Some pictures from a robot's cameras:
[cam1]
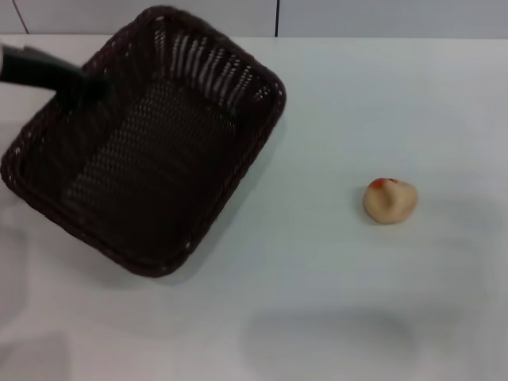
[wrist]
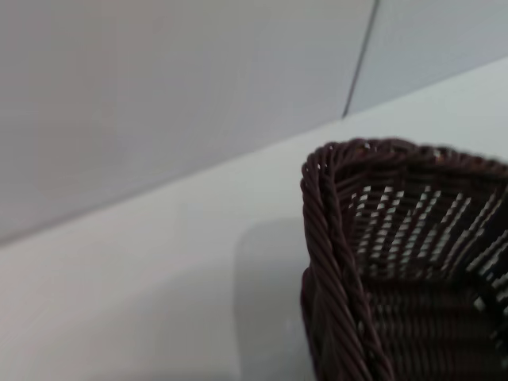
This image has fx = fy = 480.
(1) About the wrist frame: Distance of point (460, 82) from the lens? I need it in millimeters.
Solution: 599
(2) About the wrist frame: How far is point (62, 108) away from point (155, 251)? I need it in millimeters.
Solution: 154
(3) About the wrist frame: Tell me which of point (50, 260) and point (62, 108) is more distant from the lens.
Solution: point (50, 260)
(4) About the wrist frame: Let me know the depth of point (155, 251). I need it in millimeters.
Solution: 430
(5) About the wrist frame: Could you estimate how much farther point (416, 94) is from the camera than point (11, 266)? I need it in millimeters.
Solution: 161
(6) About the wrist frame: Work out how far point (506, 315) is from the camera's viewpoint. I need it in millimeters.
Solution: 376
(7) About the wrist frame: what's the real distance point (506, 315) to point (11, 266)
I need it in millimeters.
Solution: 403
